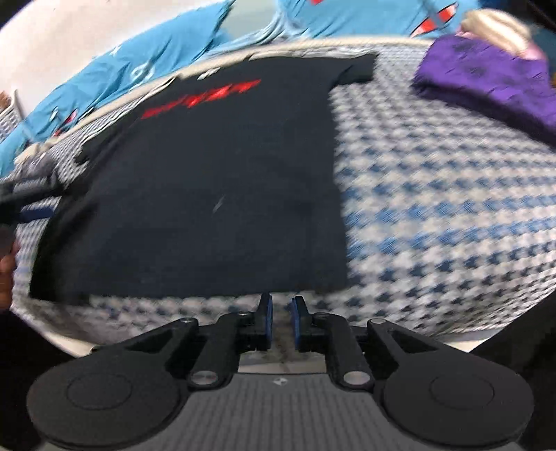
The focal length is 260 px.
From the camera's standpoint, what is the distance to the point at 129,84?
53.1 cm

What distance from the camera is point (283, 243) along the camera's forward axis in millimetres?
183

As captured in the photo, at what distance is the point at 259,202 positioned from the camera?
20.1 centimetres

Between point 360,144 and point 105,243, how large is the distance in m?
0.270

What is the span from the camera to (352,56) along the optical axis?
14.59 inches

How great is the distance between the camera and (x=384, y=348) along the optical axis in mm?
69

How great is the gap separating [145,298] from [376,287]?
18.9cm

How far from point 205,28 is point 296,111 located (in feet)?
1.467

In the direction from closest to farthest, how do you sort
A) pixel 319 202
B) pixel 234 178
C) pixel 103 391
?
pixel 103 391, pixel 319 202, pixel 234 178

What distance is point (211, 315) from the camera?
18.9 cm

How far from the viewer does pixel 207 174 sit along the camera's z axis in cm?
23.7

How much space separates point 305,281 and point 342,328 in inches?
3.38

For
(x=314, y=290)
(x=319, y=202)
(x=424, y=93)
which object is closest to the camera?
(x=314, y=290)

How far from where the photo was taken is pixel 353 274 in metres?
0.176

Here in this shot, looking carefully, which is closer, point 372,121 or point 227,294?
point 227,294

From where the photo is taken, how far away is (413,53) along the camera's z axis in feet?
1.193

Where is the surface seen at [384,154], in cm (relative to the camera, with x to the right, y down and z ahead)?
(9.3, -7.7, 20.9)

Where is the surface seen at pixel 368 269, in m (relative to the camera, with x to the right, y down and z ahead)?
(0.063, 0.020, 0.176)

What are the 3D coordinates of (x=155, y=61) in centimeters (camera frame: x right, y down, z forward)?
(-32.5, -47.1, 50.0)

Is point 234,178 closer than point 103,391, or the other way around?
point 103,391

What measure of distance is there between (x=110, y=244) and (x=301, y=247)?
0.616ft

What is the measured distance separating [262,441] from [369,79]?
0.404m

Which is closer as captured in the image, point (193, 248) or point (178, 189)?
point (193, 248)
